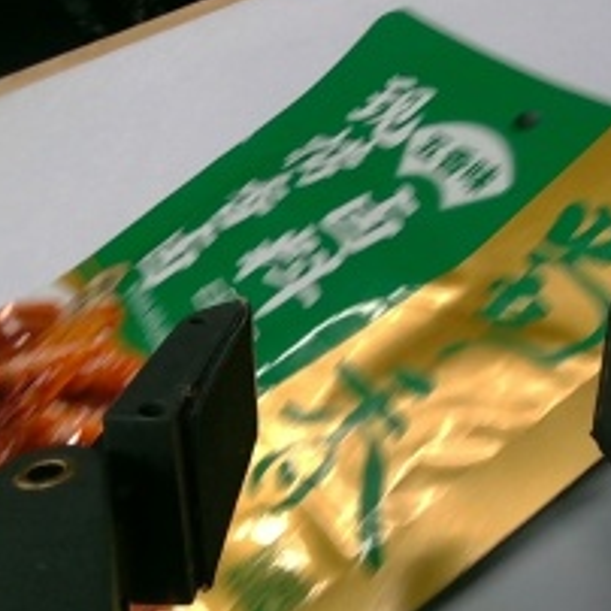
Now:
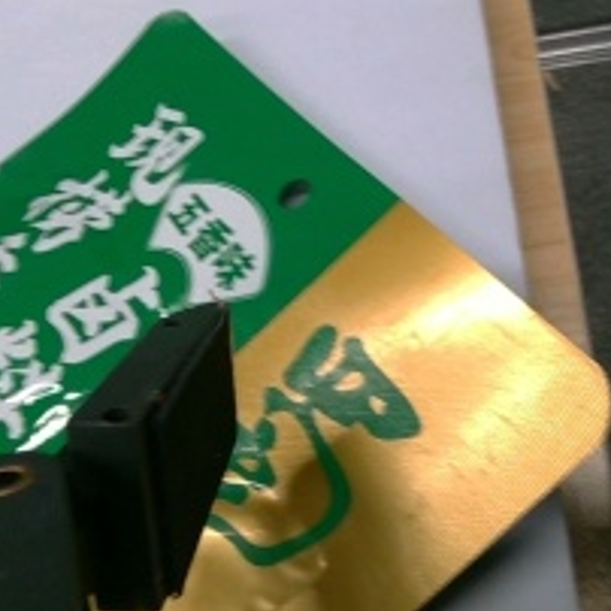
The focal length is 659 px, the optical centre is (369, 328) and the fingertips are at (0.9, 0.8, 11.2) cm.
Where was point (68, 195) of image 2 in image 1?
[318, 147]
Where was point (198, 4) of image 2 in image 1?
[415, 7]
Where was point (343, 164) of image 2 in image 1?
[567, 96]
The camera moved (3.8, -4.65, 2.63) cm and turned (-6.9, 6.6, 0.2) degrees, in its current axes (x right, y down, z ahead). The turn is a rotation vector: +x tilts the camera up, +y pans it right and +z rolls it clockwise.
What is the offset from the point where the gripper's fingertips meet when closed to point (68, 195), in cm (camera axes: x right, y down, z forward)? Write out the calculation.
Same point in image 1: (318, 147)
Lens distortion: small
Corrected for the turn = (318, 147) rotated by (6.9, -6.6, -0.2) degrees = (236, 55)
Disparity in x = 236 - 68 = 168 px
Pixels from centre = 236 - 369 = -133 px
Depth = (focal length * move right - pixels from centre * move ahead) / disparity = (659 * 3.8 - (-133) * 2.63) / 168 = (2504.2 - (-349.79)) / 168 = 2853.99 / 168 = 17.0 cm
Right of the camera = (x - centre x) * depth / focal length = (68 - 369) * 17.0 / 659 = -7.8 cm
Down from the camera = (y - centre y) * depth / focal length = (195 - 328) * 17.0 / 659 = -3.4 cm
From the fingertips = (right, down, depth) - fingertips = (-7.8, -3.4, 17.0) - (0.9, 0.8, 11.2) = (-8.7, -4.2, 5.8) cm
Between the fingers? no
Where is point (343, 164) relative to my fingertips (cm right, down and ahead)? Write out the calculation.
Same point in image 1: (567, 96)
Lens distortion: small
Corrected for the turn = (567, 96) rotated by (6.9, -6.6, -0.2) degrees = (493, 10)
Disparity in y = 10 - 164 = -154 px
Pixels from centre = 10 - 328 = -318 px
Depth = (focal length * move down - pixels from centre * move ahead) / disparity = (659 * (-4.65) - (-318) * 2.63) / (-154) = (-3064.35 - (-836.34)) / (-154) = -2228.01 / (-154) = 14.5 cm
Right of the camera = (x - centre x) * depth / focal length = (343 - 369) * 14.5 / 659 = -0.6 cm
Down from the camera = (y - centre y) * depth / focal length = (164 - 328) * 14.5 / 659 = -3.6 cm
From the fingertips = (right, down, depth) - fingertips = (-0.6, -3.6, 14.5) - (0.9, 0.8, 11.2) = (-1.5, -4.4, 3.3) cm
Between the fingers? no
